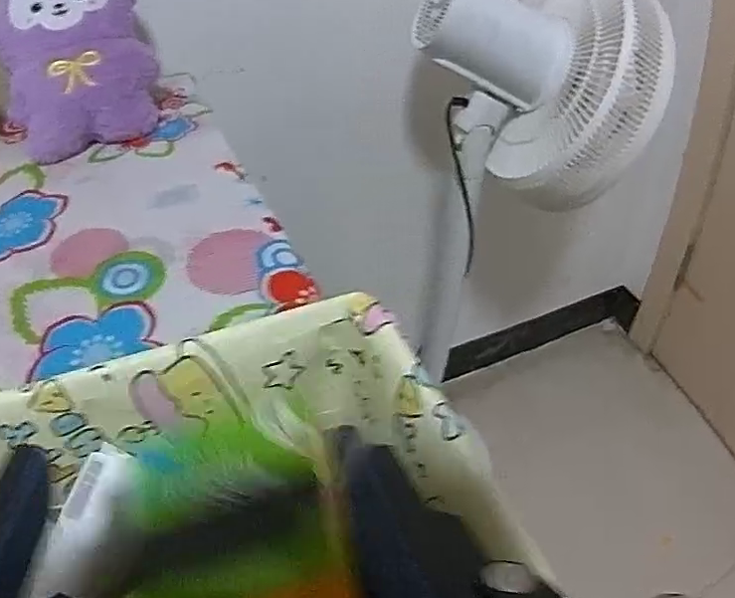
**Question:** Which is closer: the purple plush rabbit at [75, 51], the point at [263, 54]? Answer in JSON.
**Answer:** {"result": "purple plush rabbit at [75, 51]"}

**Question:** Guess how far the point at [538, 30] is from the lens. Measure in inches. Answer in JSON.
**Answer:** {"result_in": 22.8}

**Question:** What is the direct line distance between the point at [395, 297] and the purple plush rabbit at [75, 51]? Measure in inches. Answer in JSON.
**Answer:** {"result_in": 25.9}

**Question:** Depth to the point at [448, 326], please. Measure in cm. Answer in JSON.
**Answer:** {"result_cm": 92.3}

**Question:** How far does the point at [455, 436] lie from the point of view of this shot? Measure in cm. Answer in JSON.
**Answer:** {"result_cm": 15.8}

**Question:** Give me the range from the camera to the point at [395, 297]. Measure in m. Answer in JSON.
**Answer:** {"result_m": 1.001}

